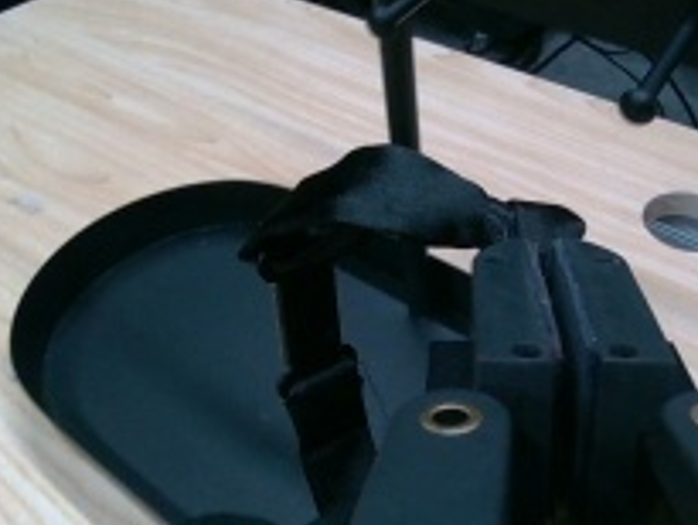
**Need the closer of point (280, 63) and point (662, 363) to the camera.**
point (662, 363)

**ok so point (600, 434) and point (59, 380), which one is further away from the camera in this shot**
point (59, 380)

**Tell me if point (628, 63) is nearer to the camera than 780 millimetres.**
Nope.

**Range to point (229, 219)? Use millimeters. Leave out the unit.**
409

